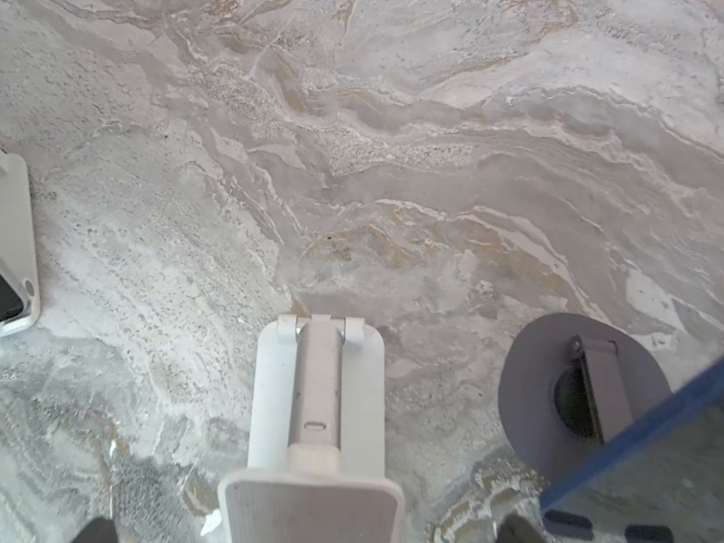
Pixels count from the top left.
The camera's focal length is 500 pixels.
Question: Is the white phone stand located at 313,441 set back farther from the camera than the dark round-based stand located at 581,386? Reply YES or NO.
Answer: NO.

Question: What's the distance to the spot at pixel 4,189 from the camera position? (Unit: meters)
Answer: Around 0.278 meters.

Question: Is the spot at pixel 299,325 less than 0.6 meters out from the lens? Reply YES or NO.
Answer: YES.

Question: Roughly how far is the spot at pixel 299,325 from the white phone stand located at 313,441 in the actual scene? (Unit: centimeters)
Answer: Around 6.1 centimeters.

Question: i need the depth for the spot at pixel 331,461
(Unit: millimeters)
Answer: Around 195 millimeters.

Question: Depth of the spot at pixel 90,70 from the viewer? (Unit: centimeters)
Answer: Around 32.0 centimeters.

